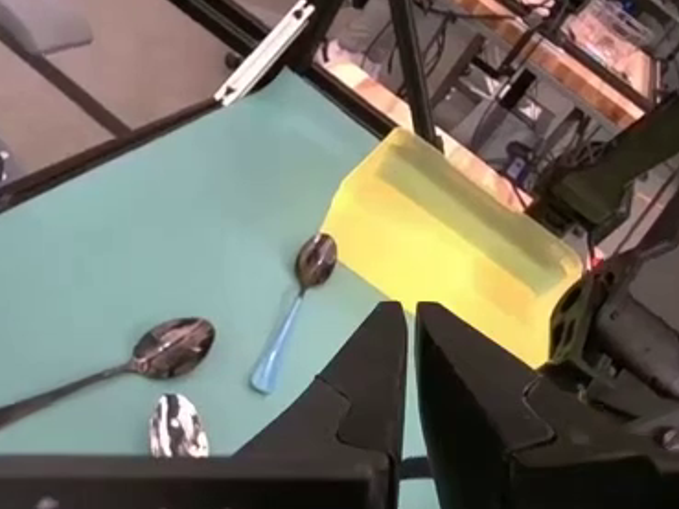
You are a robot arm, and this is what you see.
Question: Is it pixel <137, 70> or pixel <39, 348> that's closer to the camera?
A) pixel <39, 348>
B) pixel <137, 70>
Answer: A) pixel <39, 348>

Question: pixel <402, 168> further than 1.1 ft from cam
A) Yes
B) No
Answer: A) Yes

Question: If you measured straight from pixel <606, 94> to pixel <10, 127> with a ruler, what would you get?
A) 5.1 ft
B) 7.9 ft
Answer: A) 5.1 ft

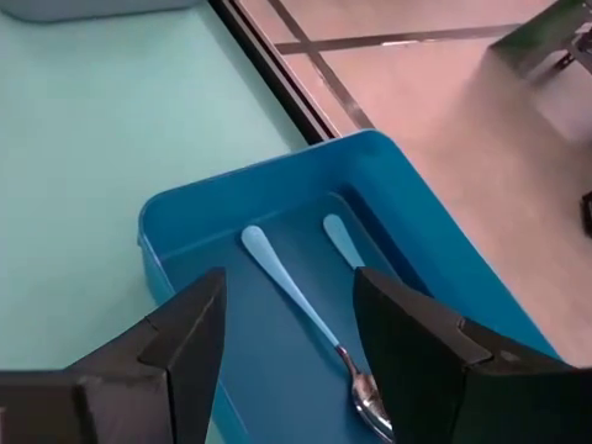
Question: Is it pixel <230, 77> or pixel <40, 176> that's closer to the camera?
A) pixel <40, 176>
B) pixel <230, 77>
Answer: A) pixel <40, 176>

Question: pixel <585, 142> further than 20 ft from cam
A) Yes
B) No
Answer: B) No

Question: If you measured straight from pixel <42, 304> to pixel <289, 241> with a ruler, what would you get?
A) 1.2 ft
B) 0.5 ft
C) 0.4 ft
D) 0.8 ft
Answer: B) 0.5 ft

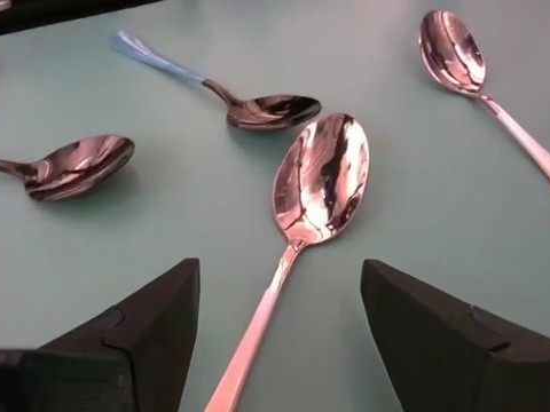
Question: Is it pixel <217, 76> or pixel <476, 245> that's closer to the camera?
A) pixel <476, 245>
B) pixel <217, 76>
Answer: A) pixel <476, 245>

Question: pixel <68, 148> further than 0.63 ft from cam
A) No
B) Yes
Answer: A) No

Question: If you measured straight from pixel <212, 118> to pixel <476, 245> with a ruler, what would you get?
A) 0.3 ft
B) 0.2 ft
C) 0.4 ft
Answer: C) 0.4 ft

